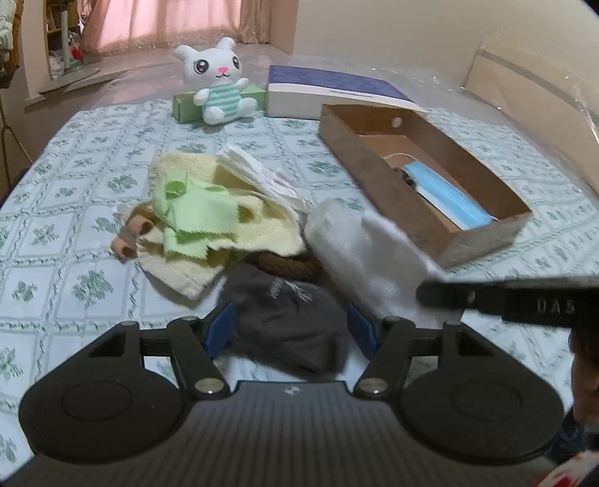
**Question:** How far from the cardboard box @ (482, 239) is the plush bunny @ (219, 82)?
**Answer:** around 48.6cm

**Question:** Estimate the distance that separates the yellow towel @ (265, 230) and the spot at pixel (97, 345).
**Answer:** around 19.7cm

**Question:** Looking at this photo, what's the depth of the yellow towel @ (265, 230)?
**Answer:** around 25.8cm

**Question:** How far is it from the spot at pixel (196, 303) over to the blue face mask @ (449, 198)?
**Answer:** around 38.9cm

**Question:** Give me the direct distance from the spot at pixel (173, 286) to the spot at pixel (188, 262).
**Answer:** around 2.5cm

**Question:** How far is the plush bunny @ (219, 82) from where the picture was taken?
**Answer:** around 44.0cm

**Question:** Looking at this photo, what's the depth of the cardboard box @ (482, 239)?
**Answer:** around 27.8cm

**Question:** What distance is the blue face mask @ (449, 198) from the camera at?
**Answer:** around 39.2cm

